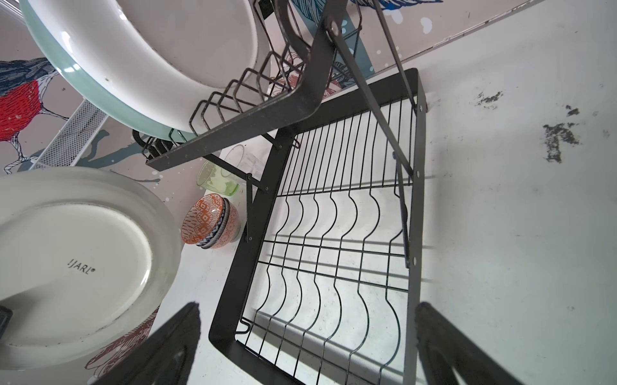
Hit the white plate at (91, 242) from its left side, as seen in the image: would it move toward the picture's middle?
yes

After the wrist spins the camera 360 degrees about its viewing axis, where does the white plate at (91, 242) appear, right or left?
left

